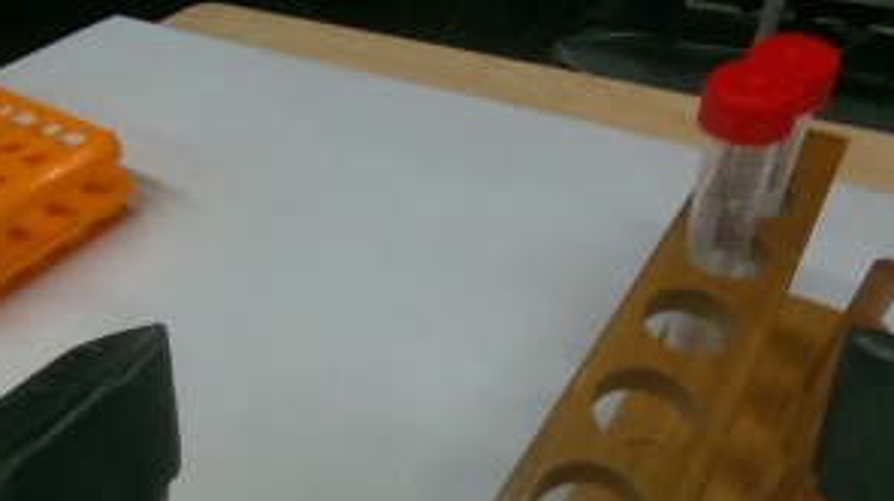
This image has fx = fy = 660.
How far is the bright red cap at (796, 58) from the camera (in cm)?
15.9
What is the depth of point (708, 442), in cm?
13.5
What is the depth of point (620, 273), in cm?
29.7
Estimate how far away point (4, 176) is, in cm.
30.9
